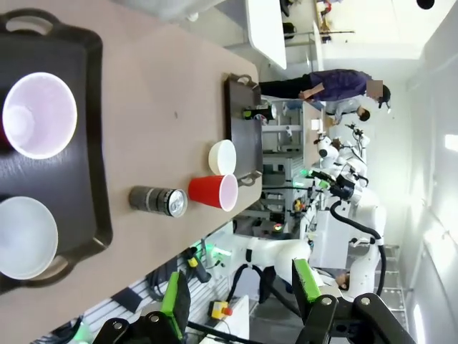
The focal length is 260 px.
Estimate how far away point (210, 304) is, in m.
1.33
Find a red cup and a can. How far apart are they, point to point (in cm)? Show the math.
Red cup: at (217, 191), depth: about 70.5 cm
Can: at (169, 202), depth: about 49.9 cm
Difference across the image: about 9.0 cm
Depth difference = 70.5 - 49.9 = 20.6 cm
Straight-line distance = sqrt(difference across the image^2 + depth difference^2) = sqrt(9.0^2 + 20.6^2) = 22.5 cm
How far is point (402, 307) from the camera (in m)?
3.69
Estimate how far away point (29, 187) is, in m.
0.33
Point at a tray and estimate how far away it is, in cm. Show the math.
Location: (242, 92)
Opposite edges: (241, 75), (246, 185)
Size in pixels = sqrt((246 - 241)^2 + (185 - 75)^2) = 110 px
True size: about 46.6 cm
Depth = focal length * true size / size in pixels = 260 * 46.6 / 110 = 110.1 cm
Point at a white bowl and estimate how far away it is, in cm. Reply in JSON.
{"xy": [29, 236], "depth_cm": 31.5}
